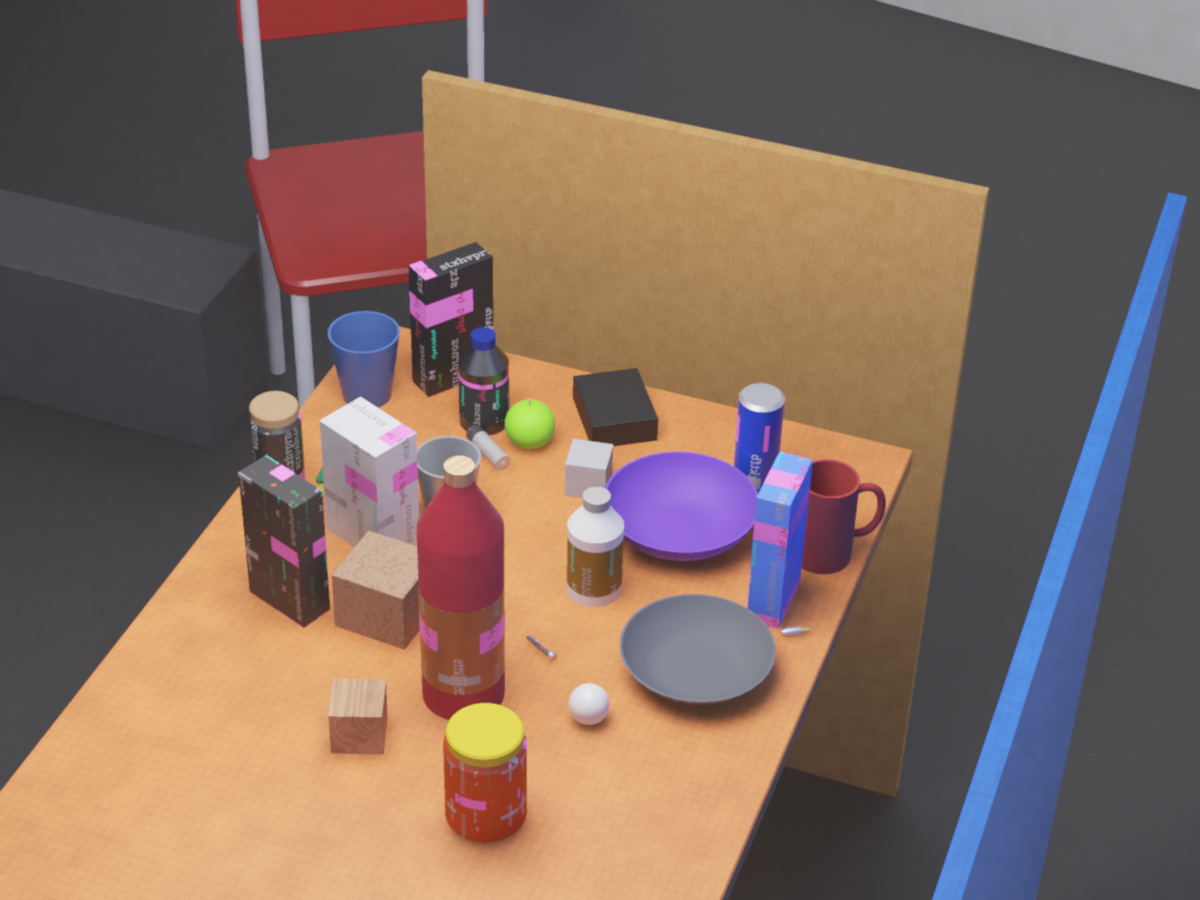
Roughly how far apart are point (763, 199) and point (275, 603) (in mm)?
830

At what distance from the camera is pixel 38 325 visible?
402.9 cm

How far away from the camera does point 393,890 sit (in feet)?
7.354

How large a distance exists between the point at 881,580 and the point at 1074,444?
1.044 metres

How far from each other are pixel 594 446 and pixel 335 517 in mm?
316

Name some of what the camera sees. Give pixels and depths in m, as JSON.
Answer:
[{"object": "bowl", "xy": [682, 504], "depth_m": 2.699}, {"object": "box", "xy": [779, 538], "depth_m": 2.463}]

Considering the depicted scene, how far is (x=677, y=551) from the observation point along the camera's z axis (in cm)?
257.1

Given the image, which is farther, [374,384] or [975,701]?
[975,701]

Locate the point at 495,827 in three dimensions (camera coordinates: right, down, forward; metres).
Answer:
(-0.103, 0.372, 2.273)

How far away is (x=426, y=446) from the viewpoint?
8.667 ft

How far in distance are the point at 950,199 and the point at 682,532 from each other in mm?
543

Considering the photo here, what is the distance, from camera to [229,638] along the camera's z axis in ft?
8.241

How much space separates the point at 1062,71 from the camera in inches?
204.33

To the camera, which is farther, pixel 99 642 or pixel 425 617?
pixel 99 642

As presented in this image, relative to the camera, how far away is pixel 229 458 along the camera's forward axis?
13.277 feet

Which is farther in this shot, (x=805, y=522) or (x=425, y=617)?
(x=805, y=522)

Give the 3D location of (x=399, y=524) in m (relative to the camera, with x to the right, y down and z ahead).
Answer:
(-0.226, 0.084, 2.599)

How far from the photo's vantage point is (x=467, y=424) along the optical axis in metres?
2.796
